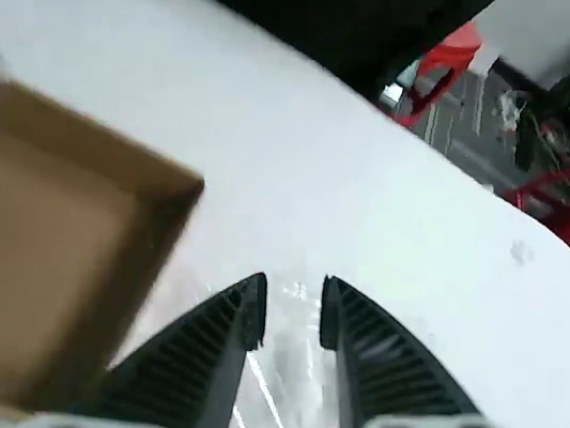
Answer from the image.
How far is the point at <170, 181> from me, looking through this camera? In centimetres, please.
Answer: 28.8
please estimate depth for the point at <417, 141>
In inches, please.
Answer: 18.9
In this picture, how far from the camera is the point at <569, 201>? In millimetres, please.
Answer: 1589
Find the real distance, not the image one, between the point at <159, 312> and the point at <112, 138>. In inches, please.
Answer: 4.2
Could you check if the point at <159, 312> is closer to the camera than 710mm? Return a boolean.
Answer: True
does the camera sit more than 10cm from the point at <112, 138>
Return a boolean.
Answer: True
